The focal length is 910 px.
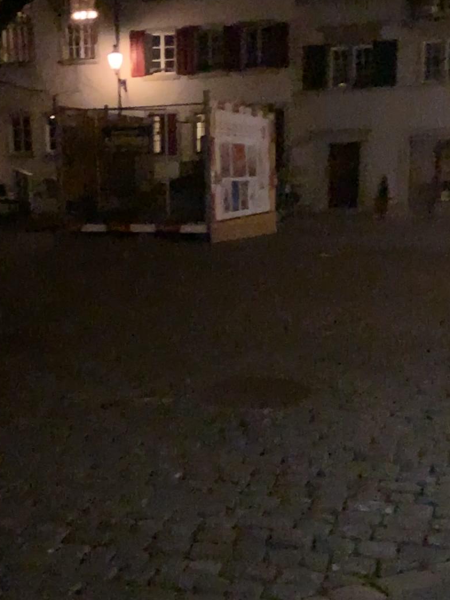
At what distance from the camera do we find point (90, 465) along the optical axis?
430 cm

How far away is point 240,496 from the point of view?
3.92 m

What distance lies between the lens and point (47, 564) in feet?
10.7

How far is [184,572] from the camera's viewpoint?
3201 mm

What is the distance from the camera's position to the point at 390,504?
12.4 feet

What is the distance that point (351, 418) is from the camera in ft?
16.4

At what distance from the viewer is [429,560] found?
3.24 meters

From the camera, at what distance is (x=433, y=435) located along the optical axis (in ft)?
15.4

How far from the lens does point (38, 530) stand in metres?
3.57
